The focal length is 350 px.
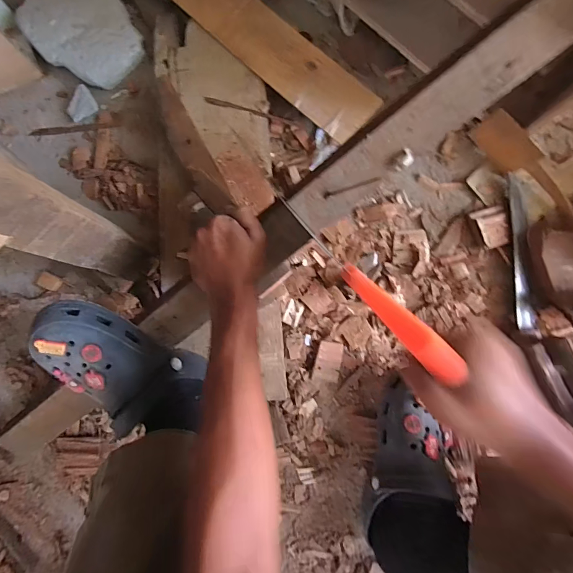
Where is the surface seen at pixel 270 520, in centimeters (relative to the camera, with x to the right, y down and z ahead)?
(-1.5, 17.6, 29.3)

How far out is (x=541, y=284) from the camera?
0.561m

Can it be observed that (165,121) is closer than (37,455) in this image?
Yes

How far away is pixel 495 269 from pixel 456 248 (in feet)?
0.206

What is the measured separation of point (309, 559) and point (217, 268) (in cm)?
46.9

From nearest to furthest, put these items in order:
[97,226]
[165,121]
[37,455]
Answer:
[97,226] → [165,121] → [37,455]

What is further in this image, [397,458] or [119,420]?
[397,458]

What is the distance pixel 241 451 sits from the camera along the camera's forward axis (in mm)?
303

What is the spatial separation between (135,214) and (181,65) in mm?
268

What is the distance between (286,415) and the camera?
0.568m

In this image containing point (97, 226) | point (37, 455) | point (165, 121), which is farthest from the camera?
point (37, 455)

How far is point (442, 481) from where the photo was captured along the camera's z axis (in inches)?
19.23

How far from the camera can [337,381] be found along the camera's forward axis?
1.901ft

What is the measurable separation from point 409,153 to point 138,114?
48.3 centimetres

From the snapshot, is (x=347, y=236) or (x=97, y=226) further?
(x=347, y=236)

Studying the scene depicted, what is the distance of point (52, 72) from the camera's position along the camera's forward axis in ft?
1.920

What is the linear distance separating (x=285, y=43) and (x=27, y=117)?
49.4 centimetres

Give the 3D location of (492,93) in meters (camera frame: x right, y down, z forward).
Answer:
(0.210, -0.202, 0.371)

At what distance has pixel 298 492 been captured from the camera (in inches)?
22.69

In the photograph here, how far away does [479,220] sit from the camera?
1.844 feet

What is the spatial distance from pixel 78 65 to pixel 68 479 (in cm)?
67.7

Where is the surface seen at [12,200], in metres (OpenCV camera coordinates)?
(-0.219, -0.069, 0.255)

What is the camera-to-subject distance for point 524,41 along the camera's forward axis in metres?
0.347
